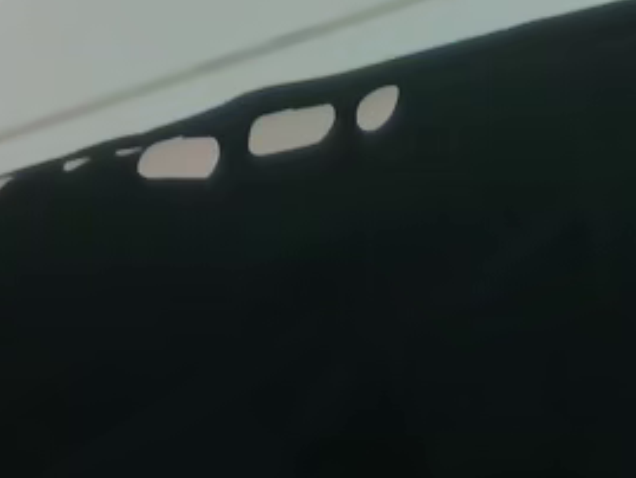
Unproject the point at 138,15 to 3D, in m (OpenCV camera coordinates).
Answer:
(-0.065, -0.081, 0.543)

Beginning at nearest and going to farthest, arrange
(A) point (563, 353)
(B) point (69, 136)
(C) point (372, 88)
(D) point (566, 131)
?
(A) point (563, 353)
(D) point (566, 131)
(C) point (372, 88)
(B) point (69, 136)

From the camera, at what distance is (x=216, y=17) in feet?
1.651

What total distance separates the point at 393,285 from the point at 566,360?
0.068m

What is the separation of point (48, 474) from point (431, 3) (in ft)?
0.567

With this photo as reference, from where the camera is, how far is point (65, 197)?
1.614ft

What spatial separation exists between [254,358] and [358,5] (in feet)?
0.436

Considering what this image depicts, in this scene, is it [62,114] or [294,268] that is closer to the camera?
[294,268]

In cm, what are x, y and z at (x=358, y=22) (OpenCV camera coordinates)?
(1.3, -6.6, 44.6)

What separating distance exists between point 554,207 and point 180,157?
0.530ft

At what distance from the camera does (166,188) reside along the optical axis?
1.492 feet

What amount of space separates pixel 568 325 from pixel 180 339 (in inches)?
5.18

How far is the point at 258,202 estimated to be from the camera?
417mm

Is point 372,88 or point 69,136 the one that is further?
point 69,136

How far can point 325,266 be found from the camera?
0.379 metres

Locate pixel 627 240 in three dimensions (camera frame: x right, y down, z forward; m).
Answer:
(0.068, 0.000, 0.310)

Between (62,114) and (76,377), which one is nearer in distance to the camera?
(76,377)

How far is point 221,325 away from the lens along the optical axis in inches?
15.42

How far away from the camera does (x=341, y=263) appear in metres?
0.375

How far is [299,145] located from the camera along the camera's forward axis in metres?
0.423

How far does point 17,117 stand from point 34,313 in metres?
0.120

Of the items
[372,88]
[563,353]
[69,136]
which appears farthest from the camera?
[69,136]

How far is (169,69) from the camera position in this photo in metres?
0.502
